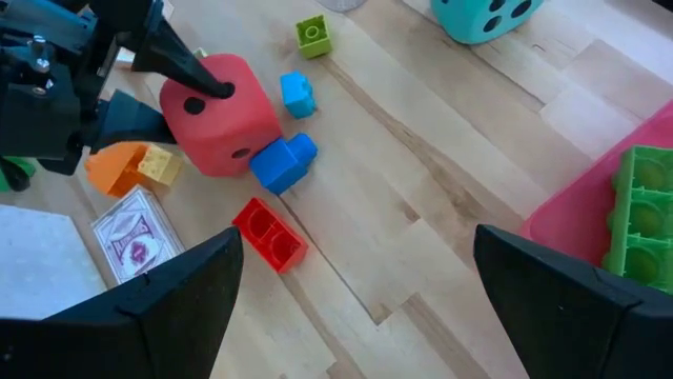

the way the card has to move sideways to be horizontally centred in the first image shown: right.
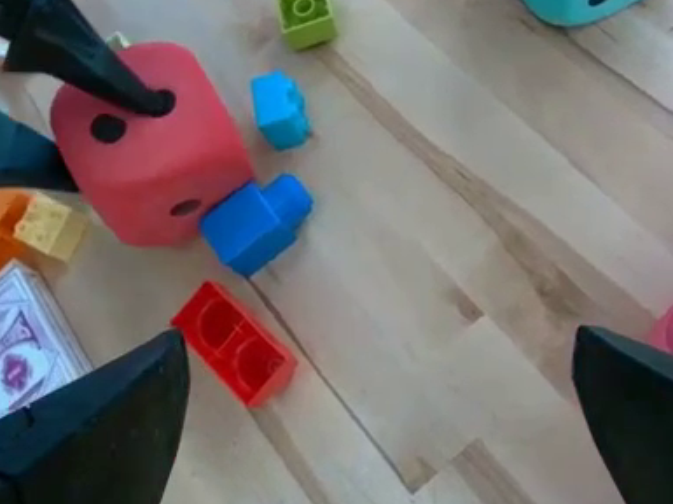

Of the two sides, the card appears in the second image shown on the left.
